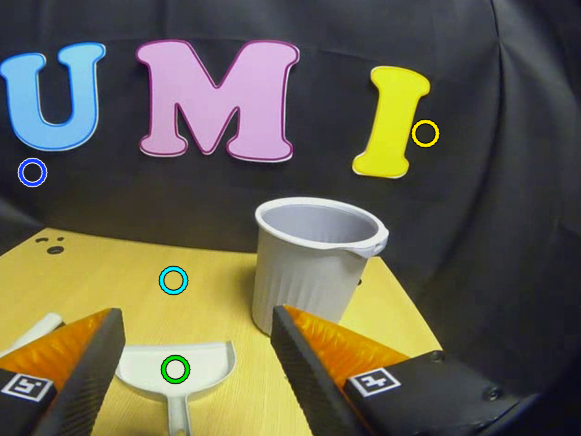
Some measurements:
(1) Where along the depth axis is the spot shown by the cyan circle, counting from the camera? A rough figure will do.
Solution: Its depth is about 25 in.
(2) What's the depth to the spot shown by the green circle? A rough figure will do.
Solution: About 15 in.
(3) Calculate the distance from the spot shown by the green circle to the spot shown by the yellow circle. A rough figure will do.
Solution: They're about 31 in apart.
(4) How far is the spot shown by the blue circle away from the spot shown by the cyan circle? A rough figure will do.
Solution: approx 21 in
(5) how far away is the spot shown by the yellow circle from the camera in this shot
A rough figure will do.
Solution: Around 27 in.
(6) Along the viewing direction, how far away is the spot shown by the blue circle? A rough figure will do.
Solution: It's about 23 in away.
